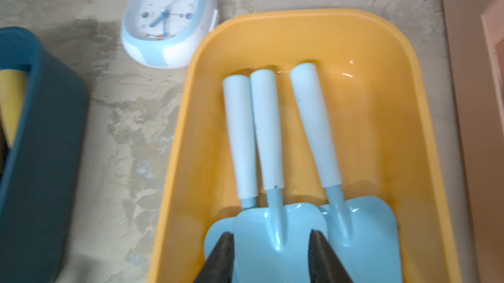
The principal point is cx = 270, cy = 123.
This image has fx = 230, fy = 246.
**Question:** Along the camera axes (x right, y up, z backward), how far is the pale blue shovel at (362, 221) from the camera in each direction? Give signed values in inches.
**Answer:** (2.7, -2.7, -6.6)

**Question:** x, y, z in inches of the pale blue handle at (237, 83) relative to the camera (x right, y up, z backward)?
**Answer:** (-1.2, 1.3, -8.1)

